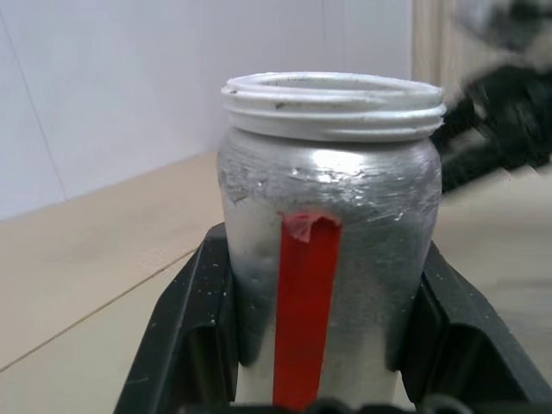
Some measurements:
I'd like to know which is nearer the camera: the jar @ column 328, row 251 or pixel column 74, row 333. jar @ column 328, row 251
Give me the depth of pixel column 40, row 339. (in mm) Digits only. 264
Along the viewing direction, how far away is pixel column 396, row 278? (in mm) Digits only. 61
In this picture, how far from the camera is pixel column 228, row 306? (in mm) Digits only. 64
